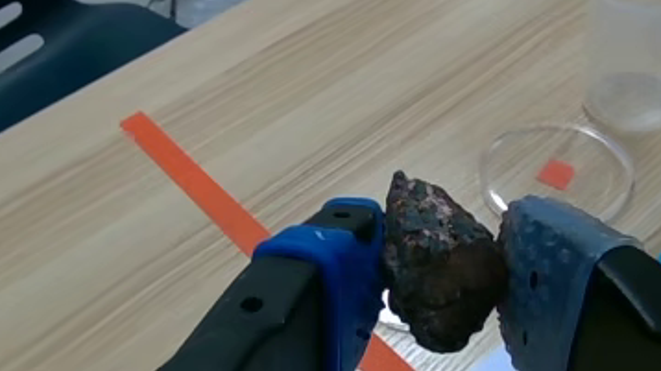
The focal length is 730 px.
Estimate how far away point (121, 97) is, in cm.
55.1
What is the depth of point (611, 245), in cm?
11.3
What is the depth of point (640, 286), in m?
0.103
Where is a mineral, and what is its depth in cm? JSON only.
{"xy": [439, 266], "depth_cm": 13.7}
